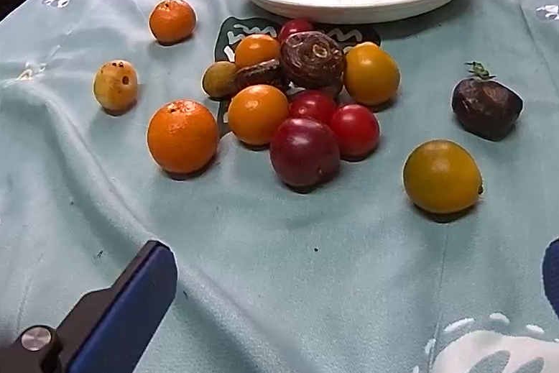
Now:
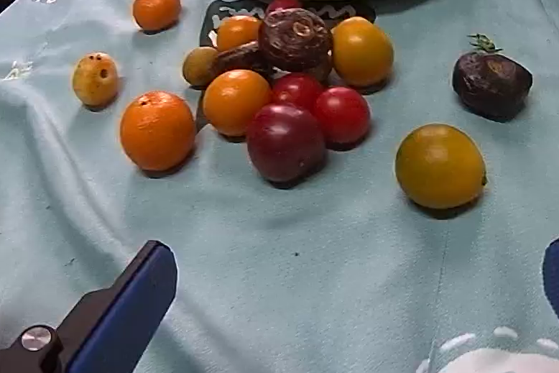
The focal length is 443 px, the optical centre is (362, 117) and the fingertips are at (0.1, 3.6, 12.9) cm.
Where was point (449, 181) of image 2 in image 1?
[450, 190]
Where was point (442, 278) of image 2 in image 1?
[443, 272]
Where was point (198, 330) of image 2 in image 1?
[236, 312]
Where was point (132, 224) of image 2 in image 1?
[159, 222]
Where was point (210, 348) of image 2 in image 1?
[248, 327]
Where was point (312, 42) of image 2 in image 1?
[329, 63]
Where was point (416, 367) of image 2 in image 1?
[424, 345]
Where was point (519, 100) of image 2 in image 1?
[510, 122]
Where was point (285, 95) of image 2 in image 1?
[304, 109]
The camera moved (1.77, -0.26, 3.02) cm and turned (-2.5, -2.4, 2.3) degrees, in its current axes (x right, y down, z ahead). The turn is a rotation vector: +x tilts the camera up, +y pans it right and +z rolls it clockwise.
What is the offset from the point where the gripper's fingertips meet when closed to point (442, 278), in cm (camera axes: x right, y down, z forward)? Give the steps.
In image 1: (443, 272)
Lens distortion: small
With the camera's turn undone = (443, 272) rotated by (2.5, 2.4, -2.3) degrees = (467, 248)
Shift in y = 248 - 278 = -30 px
Pixels from centre = 248 - 117 = 131 px
Depth = (focal length * move down - pixels from centre * move ahead) / shift = (443 * (-0.26) - 131 * 3.02) / (-30) = (-115.18 - 395.62) / (-30) = -510.8 / (-30) = 17.0 cm
Right of the camera: about 3.3 cm
Down from the camera: about 6.6 cm
From the fingertips = (right, down, depth) - fingertips = (3.3, 6.6, 17.0) - (0.1, 3.6, 12.9) = (3.2, 3.0, 4.1) cm
Between the fingers? no
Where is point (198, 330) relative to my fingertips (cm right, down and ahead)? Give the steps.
In image 1: (236, 312)
Lens distortion: too large to triangulate
Depth: about 14.0 cm
Right of the camera: about -6.0 cm
Down from the camera: about 7.8 cm
From the fingertips = (right, down, depth) - fingertips = (-6.0, 7.8, 14.0) - (0.1, 3.6, 12.9) = (-6.1, 4.2, 1.1) cm
Between the fingers? no
